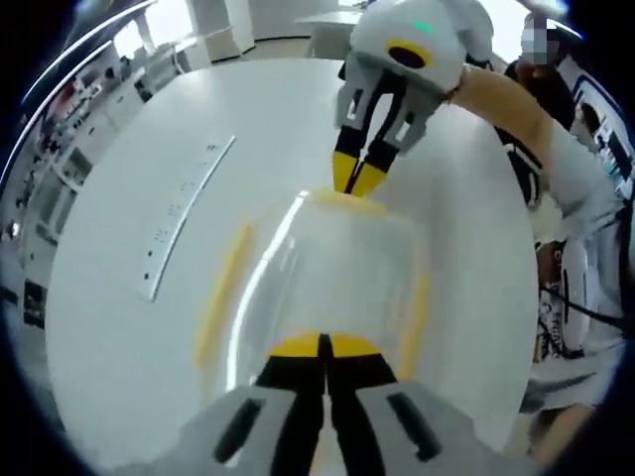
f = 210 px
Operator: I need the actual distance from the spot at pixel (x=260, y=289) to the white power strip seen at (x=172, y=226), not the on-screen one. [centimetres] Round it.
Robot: I get 17 cm.
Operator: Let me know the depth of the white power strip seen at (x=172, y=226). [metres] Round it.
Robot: Roughly 0.25 m from the viewpoint.
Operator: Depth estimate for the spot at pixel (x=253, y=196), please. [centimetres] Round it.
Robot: 26 cm or so.
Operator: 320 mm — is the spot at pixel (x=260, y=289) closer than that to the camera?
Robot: Yes.
